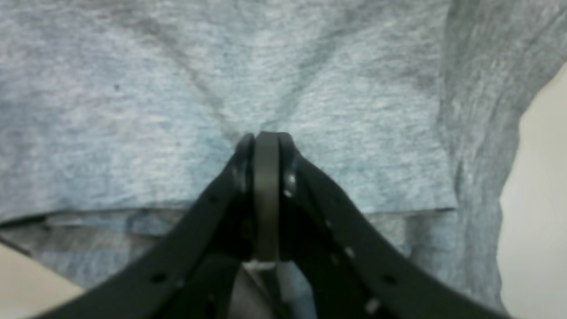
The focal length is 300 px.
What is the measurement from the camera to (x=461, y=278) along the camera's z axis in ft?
0.397

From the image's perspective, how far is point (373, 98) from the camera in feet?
0.430

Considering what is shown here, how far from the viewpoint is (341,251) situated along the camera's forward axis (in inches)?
2.48

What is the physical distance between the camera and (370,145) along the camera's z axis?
126 millimetres

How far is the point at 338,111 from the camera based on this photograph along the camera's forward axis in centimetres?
13.0

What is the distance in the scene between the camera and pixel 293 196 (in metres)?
0.089

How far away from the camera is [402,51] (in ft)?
0.440

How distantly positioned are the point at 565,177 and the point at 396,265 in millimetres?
136

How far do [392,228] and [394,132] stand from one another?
4.1 centimetres

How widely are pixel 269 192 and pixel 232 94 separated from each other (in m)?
0.057

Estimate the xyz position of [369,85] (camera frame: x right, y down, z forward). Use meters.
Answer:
(0.038, -0.032, 0.132)

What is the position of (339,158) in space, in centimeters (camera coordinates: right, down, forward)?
(2.3, 0.0, 12.5)

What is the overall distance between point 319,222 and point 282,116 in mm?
65

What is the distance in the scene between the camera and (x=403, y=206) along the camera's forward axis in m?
0.120

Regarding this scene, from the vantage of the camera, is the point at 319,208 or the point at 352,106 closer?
the point at 319,208

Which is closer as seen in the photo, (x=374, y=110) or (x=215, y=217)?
(x=215, y=217)

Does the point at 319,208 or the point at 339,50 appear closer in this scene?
the point at 319,208
